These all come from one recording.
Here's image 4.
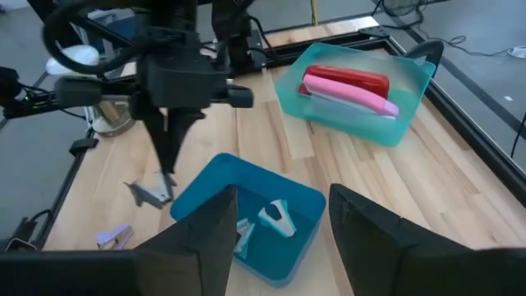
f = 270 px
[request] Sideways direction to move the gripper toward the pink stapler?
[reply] right
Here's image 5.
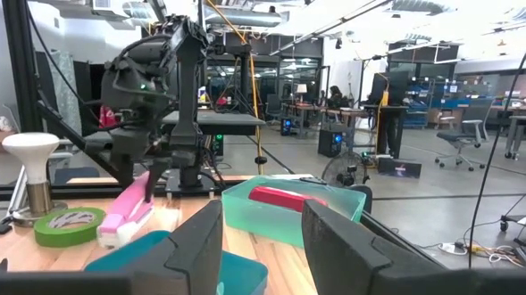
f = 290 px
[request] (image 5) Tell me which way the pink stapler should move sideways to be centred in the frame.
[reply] right
